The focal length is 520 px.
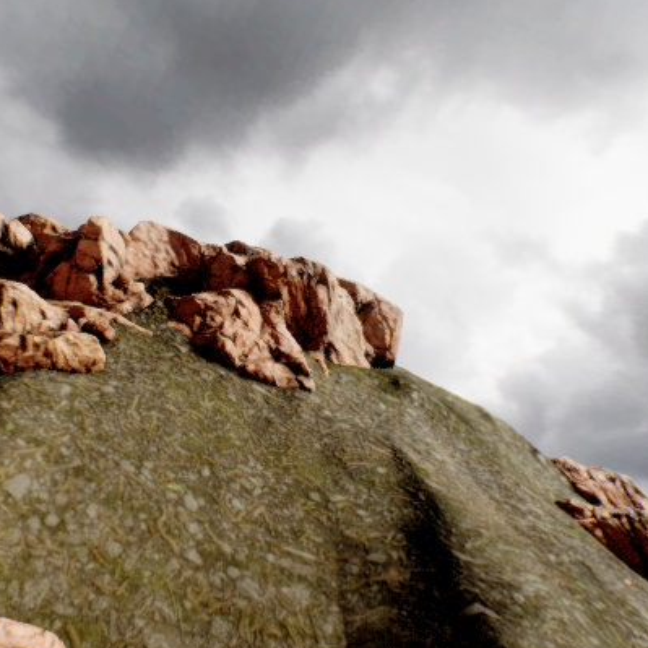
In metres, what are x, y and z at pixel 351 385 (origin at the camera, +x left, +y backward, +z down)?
(-2.56, -55.86, 6.46)

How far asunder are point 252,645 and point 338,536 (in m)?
9.65

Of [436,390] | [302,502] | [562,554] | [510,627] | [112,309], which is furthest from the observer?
[436,390]

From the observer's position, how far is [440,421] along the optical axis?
60138 mm

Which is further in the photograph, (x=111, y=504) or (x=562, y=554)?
(x=562, y=554)

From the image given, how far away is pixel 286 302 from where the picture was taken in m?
56.6

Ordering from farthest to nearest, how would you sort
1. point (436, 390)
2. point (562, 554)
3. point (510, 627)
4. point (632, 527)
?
point (436, 390) → point (632, 527) → point (562, 554) → point (510, 627)

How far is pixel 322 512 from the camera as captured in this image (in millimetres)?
31828

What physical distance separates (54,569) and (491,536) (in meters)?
22.6

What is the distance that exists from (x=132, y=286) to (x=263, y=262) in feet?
47.8

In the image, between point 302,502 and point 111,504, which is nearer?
point 111,504

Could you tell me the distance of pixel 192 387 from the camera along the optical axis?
130 ft

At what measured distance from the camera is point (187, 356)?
43752mm

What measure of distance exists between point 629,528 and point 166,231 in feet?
179

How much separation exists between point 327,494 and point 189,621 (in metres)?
14.2

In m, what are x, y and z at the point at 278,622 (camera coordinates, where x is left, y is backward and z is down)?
(2.06, -22.46, 12.65)

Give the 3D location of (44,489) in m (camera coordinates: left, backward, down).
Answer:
(13.21, -23.23, 7.84)

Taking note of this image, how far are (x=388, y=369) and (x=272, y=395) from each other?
89.7ft

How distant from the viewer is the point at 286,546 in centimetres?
2770

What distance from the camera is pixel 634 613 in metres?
37.5

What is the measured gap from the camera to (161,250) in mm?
56624

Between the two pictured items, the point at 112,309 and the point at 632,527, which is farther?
the point at 632,527

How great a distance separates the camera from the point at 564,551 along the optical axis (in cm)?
4261
